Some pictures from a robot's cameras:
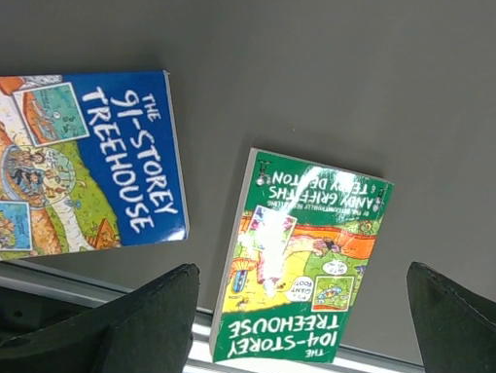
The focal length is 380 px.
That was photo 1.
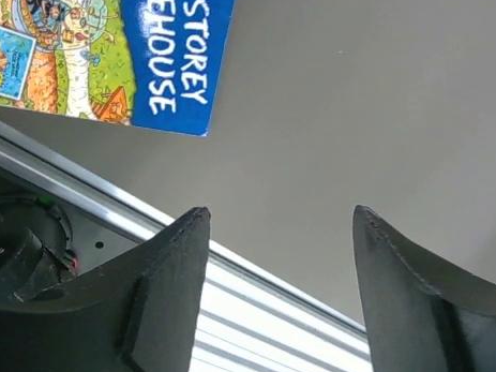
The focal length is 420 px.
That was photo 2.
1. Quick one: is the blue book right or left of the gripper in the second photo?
Left.
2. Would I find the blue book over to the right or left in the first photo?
Left.
